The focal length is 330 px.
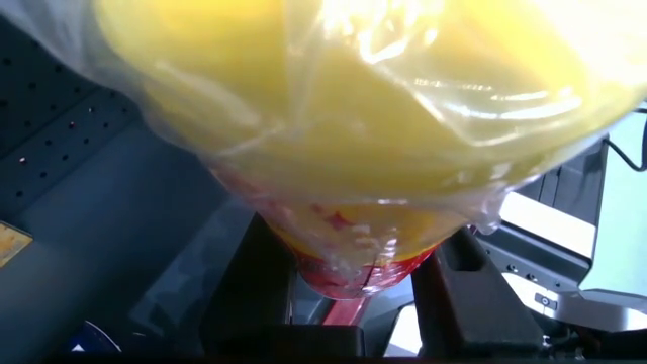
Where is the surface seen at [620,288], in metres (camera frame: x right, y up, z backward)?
(0.356, -0.123, -0.391)

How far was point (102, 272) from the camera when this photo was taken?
0.277m

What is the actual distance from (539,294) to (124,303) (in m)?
0.426

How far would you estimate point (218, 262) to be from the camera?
30.0cm

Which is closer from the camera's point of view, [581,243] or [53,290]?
[53,290]

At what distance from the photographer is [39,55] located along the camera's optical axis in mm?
258

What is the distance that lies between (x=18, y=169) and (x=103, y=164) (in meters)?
0.061

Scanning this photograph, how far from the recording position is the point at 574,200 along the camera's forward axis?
1.374 ft

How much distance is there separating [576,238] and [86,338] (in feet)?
1.590

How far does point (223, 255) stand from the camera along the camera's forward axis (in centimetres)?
30.3

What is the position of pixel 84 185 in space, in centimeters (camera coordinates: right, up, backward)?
(-22.1, 0.1, -30.4)

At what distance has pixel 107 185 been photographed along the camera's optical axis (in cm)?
30.9

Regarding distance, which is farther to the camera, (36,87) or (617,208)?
(617,208)

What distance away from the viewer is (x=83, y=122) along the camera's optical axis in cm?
30.6

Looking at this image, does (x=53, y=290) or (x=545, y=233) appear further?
(x=545, y=233)

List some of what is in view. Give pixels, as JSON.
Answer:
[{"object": "yellow lid", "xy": [354, 102]}]

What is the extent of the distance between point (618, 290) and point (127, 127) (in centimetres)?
58.6

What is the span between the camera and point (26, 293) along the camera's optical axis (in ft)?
0.851
